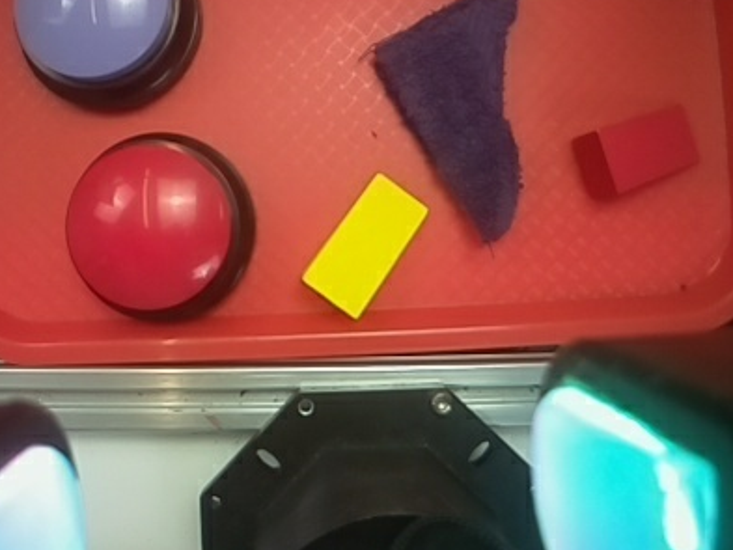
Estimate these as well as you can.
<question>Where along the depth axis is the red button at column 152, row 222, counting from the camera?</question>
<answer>Depth: 0.250 m.</answer>
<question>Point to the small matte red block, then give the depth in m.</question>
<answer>column 636, row 151, 0.290 m</answer>
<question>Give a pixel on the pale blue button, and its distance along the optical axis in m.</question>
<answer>column 97, row 0, 0.249 m</answer>
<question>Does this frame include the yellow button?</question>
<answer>No.</answer>
